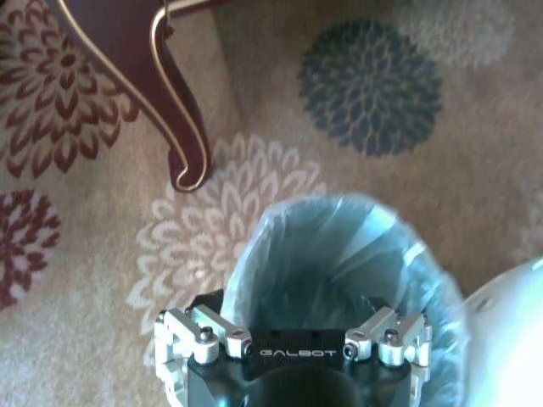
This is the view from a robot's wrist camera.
From where the picture was taken, the spot at <133, 30> is about 36.4cm away.
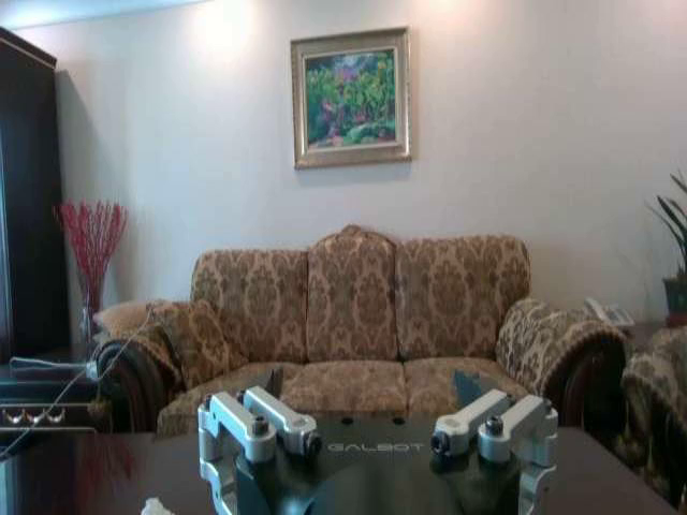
From where the picture was taken, the spot at <103, 473> is about 87.1cm away.
